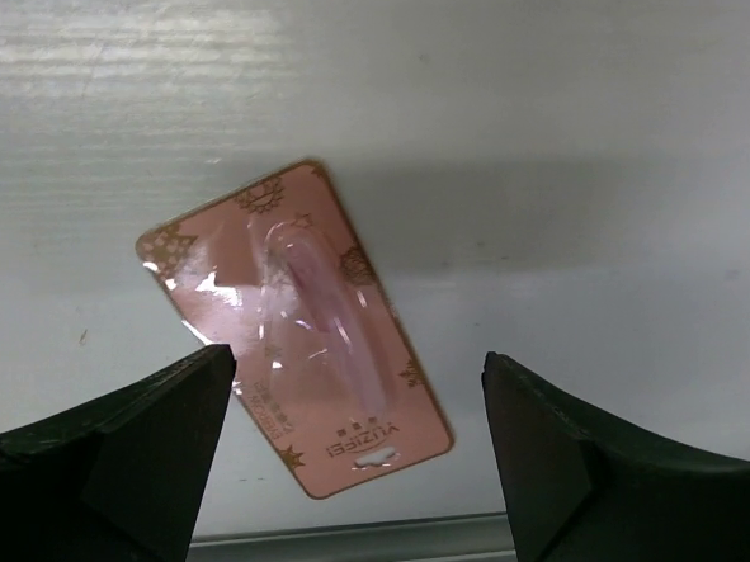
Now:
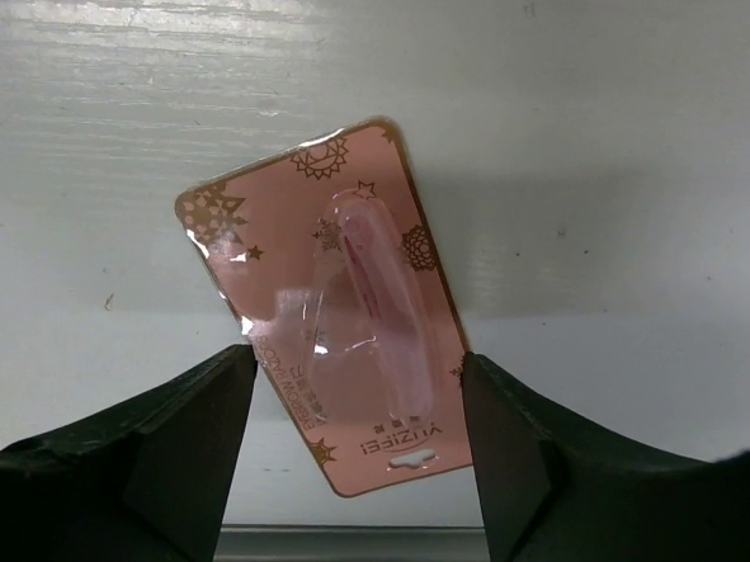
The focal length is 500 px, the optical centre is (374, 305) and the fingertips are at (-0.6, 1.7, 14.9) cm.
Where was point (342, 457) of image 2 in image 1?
[310, 461]
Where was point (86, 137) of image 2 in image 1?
[52, 194]
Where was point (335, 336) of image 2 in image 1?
[291, 351]
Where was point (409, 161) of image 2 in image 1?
[338, 191]
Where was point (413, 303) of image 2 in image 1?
[356, 316]
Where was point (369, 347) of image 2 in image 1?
[321, 358]
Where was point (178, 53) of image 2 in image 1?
[127, 117]
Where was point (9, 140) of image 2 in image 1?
out of view
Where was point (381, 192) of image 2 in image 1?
[316, 221]
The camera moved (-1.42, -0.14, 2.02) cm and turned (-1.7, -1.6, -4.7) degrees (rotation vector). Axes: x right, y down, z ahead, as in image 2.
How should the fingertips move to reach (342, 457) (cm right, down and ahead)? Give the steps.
In image 1: (310, 461)
Lens distortion: small
With the camera's turn undone = (310, 461) rotated by (1.7, 1.6, 4.7) degrees = (313, 439)
Parallax in x = 313 − 342 = -29 px
Pixels from centre = 313 − 374 = -61 px
Depth = (focal length × move right − pixels from centre × move ahead) / parallax = (500 × (-1.42) − (-61) × 2.02) / (-29) = (-710 − (-123.22)) / (-29) = -586.78 / (-29) = 20.2 cm
Right of the camera = (x − centre x) × depth / focal length = (342 − 374) × 20.2 / 500 = -1.3 cm
Down from the camera = (y − centre y) × depth / focal length = (457 − 305) × 20.2 / 500 = 6.1 cm
From the fingertips = (right, down, depth) − fingertips = (-1.3, 6.1, 20.2) − (-0.6, 1.7, 14.9) = (-0.7, 4.4, 5.3) cm
Is that point where the fingertips would close? no
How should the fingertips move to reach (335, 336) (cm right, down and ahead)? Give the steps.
In image 1: (291, 351)
Lens distortion: small
With the camera's turn undone = (291, 351) rotated by (1.7, 1.6, 4.7) degrees = (303, 330)
Parallax in x = 303 − 335 = -32 px
Pixels from centre = 303 − 374 = -71 px
Depth = (focal length × move right − pixels from centre × move ahead) / parallax = (500 × (-1.42) − (-71) × 2.02) / (-32) = (-710 − (-143.42)) / (-32) = -566.58 / (-32) = 17.7 cm
Right of the camera = (x − centre x) × depth / focal length = (335 − 374) × 17.7 / 500 = -1.4 cm
Down from the camera = (y − centre y) × depth / focal length = (336 − 305) × 17.7 / 500 = 1.1 cm
From the fingertips = (right, down, depth) − fingertips = (-1.4, 1.1, 17.7) − (-0.6, 1.7, 14.9) = (-0.8, -0.6, 2.8) cm
Is that point where the fingertips would close? no
